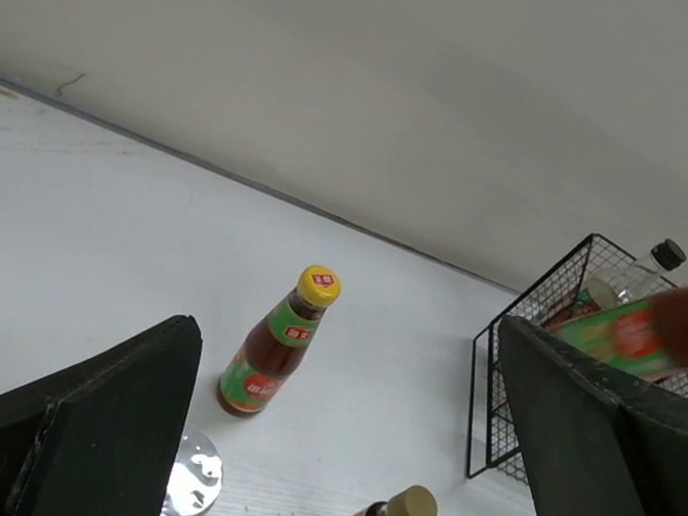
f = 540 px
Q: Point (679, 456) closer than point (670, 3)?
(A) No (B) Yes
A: B
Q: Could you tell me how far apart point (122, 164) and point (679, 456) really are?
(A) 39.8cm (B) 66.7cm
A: B
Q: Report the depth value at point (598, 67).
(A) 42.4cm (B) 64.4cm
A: B
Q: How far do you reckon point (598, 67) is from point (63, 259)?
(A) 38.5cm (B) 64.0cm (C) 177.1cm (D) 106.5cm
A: B
